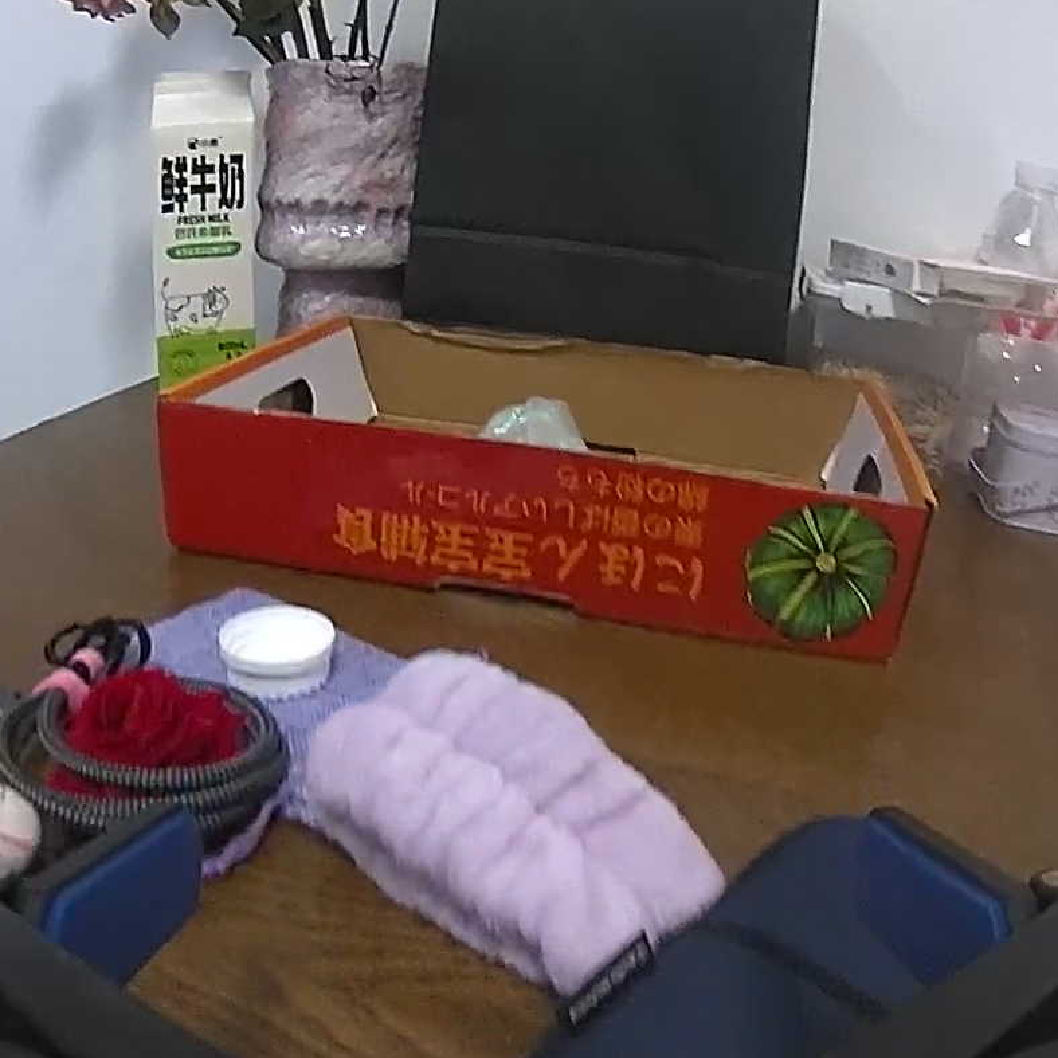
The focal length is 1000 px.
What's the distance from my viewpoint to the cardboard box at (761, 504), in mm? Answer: 374 millimeters
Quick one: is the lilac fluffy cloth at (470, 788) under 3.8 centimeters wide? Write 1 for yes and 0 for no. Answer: 0
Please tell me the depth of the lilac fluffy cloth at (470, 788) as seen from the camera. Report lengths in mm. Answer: 231 millimeters
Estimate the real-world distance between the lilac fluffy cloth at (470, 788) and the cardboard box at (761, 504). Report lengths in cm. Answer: 19.3 centimeters
